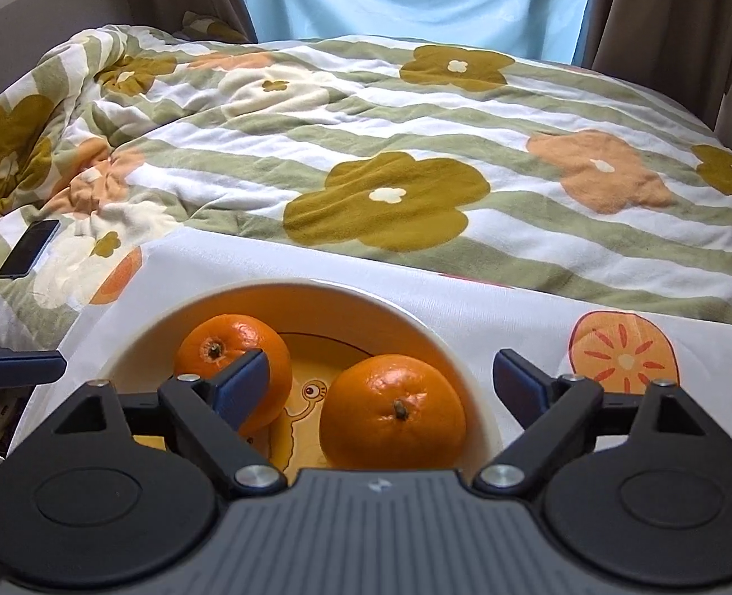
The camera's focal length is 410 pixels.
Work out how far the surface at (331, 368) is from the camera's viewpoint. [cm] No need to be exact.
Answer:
22
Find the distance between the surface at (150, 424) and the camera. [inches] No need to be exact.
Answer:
3
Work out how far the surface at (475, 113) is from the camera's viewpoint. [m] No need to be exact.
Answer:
0.75
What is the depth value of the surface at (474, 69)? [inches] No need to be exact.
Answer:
35
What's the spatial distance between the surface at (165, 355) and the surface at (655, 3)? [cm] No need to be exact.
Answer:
142
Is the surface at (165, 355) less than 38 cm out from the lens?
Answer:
yes
